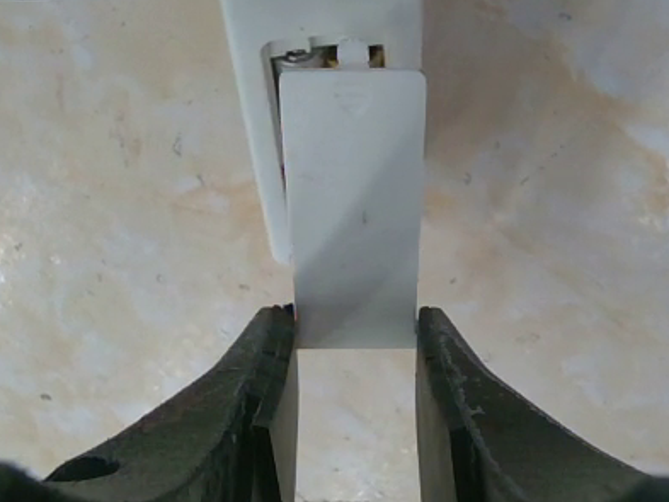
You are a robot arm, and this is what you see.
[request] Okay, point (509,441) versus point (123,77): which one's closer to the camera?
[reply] point (509,441)
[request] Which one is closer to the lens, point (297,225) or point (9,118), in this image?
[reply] point (297,225)
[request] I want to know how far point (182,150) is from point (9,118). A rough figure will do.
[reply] around 6 cm
